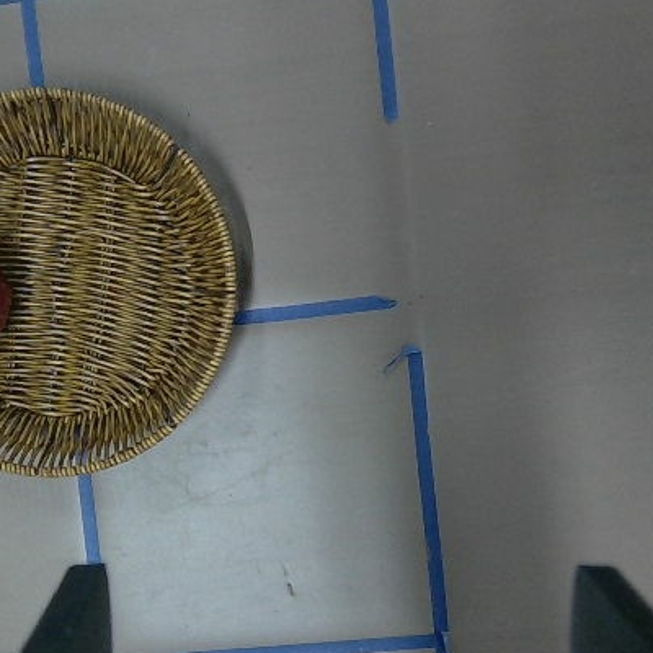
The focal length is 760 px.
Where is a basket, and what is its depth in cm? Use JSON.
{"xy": [113, 255], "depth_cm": 52.1}
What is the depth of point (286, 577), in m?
0.529
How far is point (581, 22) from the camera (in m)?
0.500
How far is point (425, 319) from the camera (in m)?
0.515
